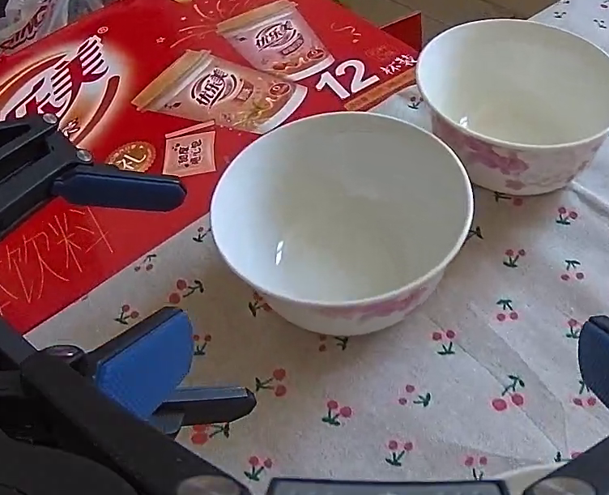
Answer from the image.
[request] How far is it from the point at x=511, y=94 over to the point at x=517, y=0?
[A] 72 cm [B] 371 cm [C] 124 cm [D] 214 cm
[reply] [C] 124 cm
[request] So how far away from us is the point at x=511, y=94 in this picture?
[A] 16 cm [B] 33 cm
[reply] [B] 33 cm
[request] Could you estimate how far the point at x=157, y=376 is from the camera?
[A] 3 cm [B] 6 cm [C] 12 cm
[reply] [C] 12 cm
[request] Calculate the distance from the point at x=19, y=211 to the point at x=307, y=425.
[A] 8 cm [B] 14 cm [C] 26 cm [D] 46 cm
[reply] [B] 14 cm
[request] What's the as-the-crow-flies distance from the point at x=157, y=376 to the point at x=444, y=23?
[A] 82 cm [B] 26 cm [C] 46 cm [D] 147 cm
[reply] [D] 147 cm
